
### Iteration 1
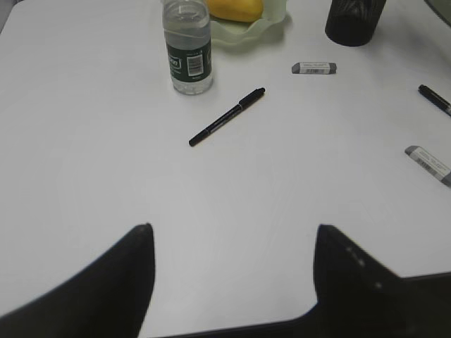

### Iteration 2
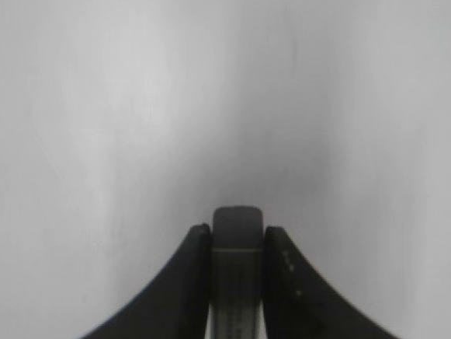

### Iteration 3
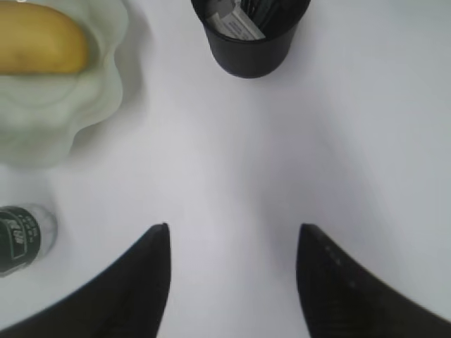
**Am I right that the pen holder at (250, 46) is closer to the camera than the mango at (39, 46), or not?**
Yes.

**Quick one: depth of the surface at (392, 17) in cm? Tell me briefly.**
Close to 32.5 centimetres.

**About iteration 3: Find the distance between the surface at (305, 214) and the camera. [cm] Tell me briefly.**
32.9 centimetres, roughly.

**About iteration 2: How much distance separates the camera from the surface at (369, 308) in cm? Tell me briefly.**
About 21.6 centimetres.

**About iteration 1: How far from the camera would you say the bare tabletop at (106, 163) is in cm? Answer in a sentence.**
It's roughly 42.8 centimetres from the lens.

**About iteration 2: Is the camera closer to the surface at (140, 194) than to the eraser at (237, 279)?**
No.

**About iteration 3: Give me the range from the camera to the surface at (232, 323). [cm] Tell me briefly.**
Roughly 33.2 centimetres from the viewpoint.

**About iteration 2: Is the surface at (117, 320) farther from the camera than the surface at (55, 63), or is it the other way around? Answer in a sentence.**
My answer is the surface at (55, 63).

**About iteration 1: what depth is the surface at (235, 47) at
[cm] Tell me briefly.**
56.4 centimetres.

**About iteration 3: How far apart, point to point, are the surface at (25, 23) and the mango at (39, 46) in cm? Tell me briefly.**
About 2.0 centimetres, straight-line.

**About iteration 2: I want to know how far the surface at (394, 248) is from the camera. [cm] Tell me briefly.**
Looks like 21.0 centimetres.

